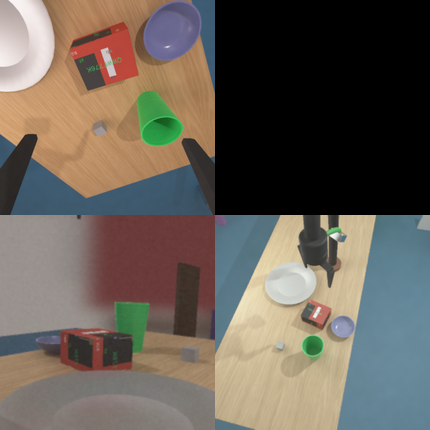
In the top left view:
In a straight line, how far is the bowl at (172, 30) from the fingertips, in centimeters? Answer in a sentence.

The straight-line distance between the gripper tips and the bowl at (172, 30) is 29.8 centimetres.

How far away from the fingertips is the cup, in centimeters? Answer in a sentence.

From the fingertips, the distance to the cup comes to 30.1 centimetres.

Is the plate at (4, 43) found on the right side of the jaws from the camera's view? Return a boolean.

False

